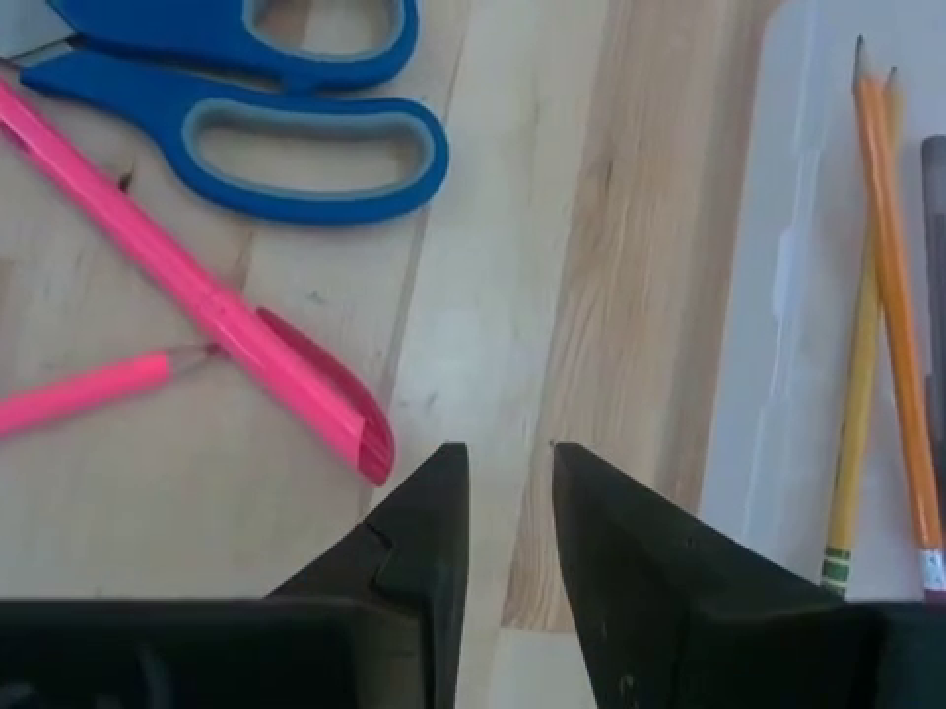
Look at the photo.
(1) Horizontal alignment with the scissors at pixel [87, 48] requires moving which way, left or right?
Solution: Left.
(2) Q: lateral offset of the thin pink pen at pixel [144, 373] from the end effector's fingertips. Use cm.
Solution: 8.5 centimetres left.
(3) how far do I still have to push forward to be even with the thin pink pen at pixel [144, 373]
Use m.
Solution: 0.048 metres.
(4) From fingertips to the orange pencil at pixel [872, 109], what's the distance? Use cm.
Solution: 20.5 centimetres.
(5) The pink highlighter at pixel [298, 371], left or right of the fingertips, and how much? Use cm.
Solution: 4.9 centimetres left.
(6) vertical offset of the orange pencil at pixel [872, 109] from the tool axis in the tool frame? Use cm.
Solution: 5.9 centimetres up.
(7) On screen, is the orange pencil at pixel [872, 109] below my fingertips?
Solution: No.
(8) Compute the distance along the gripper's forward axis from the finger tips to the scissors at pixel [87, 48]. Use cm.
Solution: 7.5 centimetres.
